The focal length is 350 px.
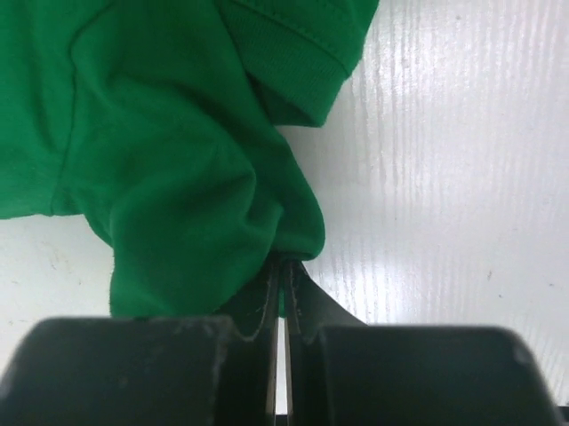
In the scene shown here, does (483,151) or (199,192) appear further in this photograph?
(483,151)

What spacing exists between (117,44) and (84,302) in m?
0.132

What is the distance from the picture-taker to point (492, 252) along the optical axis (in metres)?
0.147

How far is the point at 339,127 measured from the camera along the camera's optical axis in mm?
128

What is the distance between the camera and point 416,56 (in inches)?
4.58

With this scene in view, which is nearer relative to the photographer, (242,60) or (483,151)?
(242,60)

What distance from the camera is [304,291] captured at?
9.8cm

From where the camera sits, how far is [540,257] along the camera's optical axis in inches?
5.78

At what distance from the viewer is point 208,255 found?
0.363 feet

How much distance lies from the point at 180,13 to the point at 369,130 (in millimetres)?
73

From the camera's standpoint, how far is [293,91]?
0.327 feet

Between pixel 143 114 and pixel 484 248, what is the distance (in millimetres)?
141

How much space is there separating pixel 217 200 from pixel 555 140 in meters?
0.124

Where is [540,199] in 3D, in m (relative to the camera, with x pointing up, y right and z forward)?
(0.007, 0.101, 0.135)

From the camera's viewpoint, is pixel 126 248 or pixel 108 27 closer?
pixel 108 27

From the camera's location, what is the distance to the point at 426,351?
0.032 metres

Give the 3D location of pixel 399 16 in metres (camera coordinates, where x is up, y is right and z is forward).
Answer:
(0.066, 0.037, 0.112)
